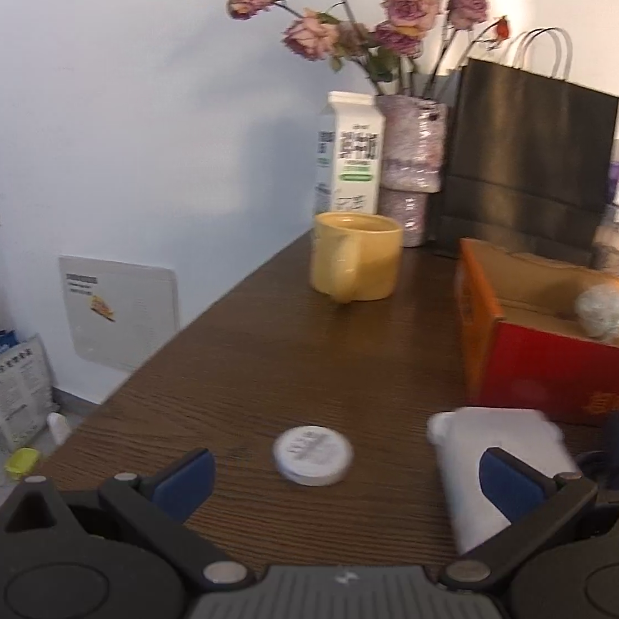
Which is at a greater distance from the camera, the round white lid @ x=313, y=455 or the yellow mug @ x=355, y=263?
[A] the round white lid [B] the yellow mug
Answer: B
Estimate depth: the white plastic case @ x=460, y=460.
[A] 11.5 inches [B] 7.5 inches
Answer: B
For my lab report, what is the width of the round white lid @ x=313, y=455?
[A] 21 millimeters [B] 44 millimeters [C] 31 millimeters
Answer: B
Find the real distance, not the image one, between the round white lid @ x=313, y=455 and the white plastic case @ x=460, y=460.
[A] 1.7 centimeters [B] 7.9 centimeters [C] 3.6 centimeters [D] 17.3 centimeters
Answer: B
